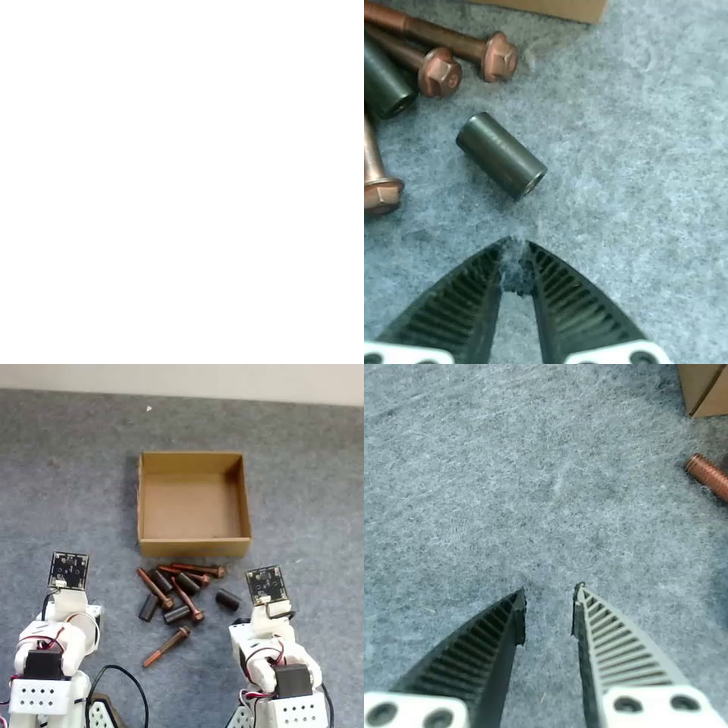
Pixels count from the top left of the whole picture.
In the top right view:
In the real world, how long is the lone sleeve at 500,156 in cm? 3.5 centimetres
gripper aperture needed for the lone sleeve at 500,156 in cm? 1.7 centimetres
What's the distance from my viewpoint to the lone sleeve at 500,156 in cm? 12.7 centimetres
